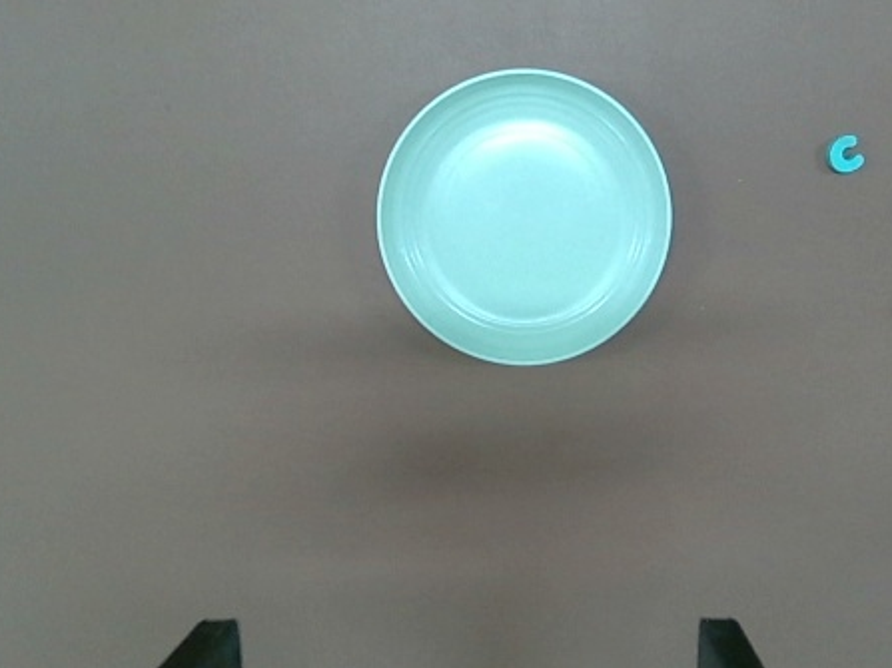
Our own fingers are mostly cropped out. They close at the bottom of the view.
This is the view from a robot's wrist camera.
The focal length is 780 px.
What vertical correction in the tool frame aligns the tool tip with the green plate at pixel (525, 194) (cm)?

up 13.2

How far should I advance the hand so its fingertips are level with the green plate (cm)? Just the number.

38.2

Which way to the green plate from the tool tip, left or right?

right

